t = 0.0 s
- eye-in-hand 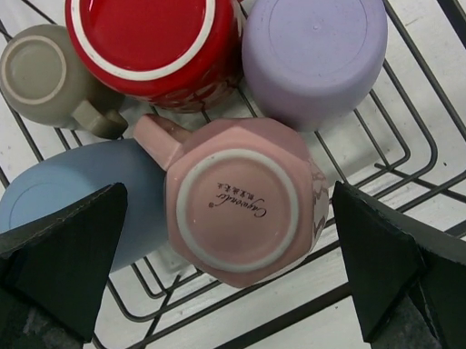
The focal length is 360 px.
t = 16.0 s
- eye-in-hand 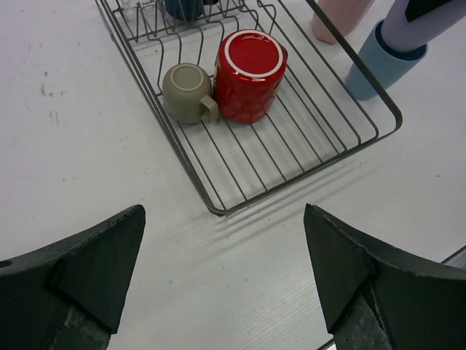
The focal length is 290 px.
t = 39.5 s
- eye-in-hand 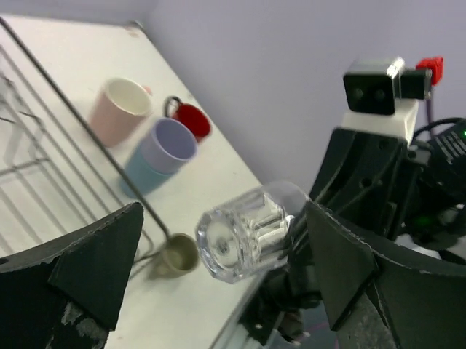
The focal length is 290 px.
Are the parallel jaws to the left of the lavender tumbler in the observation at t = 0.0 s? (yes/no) Yes
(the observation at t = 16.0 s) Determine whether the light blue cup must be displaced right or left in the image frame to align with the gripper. Left
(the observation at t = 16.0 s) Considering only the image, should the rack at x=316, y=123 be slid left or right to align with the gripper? Left
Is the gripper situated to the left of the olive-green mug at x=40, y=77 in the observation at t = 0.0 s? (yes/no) No
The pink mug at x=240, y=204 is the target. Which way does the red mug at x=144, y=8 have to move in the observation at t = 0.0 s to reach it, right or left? Right
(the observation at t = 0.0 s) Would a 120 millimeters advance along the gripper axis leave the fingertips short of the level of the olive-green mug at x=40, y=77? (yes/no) No
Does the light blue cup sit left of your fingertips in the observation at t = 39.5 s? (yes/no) Yes
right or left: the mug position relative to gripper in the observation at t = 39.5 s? Left
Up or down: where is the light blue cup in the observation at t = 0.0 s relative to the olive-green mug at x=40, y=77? Down
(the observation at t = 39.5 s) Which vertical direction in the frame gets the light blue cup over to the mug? Up
